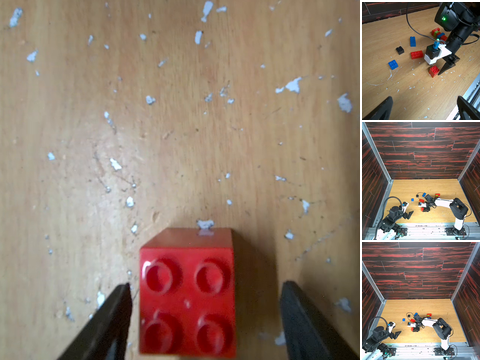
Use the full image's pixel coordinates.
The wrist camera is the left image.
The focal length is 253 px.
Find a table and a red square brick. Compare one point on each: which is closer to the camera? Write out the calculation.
Table: at (68, 125), depth ≈ 13.2 cm
Red square brick: at (187, 301), depth ≈ 8.0 cm
Comparison: 8.0 < 13.2
Answer: red square brick
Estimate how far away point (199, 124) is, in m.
0.12
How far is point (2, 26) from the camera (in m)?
0.14
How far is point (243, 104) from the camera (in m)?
0.12
